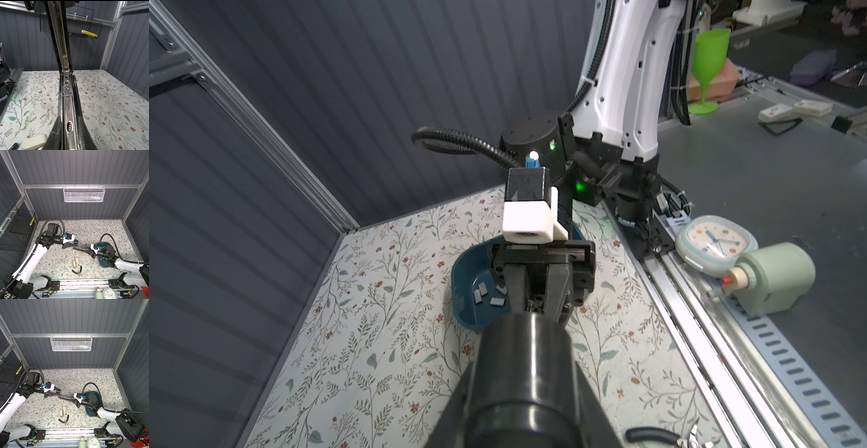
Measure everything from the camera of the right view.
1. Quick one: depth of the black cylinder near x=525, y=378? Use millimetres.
62 mm
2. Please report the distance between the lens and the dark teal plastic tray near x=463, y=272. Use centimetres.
52.8 cm
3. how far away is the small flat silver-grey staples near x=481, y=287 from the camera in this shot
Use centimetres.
53.2 cm
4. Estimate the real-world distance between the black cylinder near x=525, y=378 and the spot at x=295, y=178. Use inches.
35.6 in
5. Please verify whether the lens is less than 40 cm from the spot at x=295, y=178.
No
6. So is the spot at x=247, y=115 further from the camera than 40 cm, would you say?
Yes
